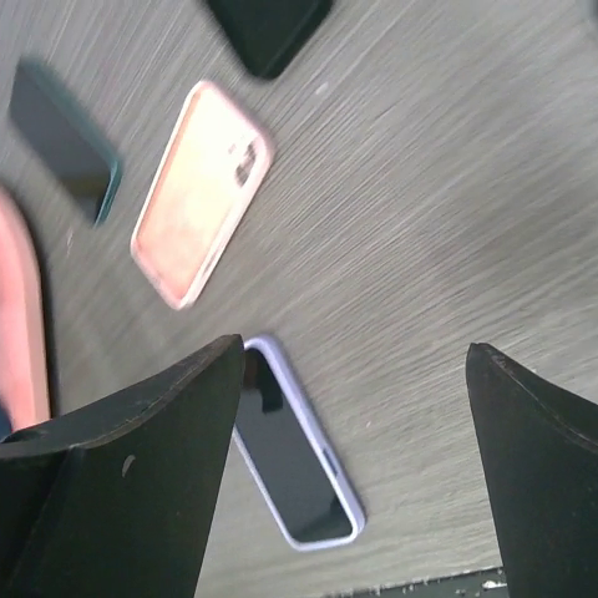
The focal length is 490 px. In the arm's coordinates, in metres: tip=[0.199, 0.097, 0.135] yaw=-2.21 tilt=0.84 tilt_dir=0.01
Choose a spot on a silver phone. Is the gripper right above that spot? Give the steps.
Silver phone: pixel (294, 466)
Spot straight below the gripper: (490, 286)
Gap right in the picture: about -0.125 m
Gap up in the picture: about -0.142 m
Picture right, in the arm's axes = (cos(yaw), sin(yaw)) = (cos(-2.21), sin(-2.21)) = (-0.597, -0.803)
Picture up, in the arm's axes = (-sin(yaw), cos(yaw)) = (0.803, -0.597)
Move = gap right * picture right + gap up * picture up = -0.125 * (-0.597, -0.803) + (-0.142) * (0.803, -0.597) = (-0.039, 0.185) m
Target = tip + move = (0.199, 0.097) + (-0.039, 0.185) = (0.160, 0.282) m
Distance to move = sqrt((-0.039)^2 + 0.185^2) = 0.189 m
Lined up (within 0.02 m)? 0.189 >= 0.02, so no
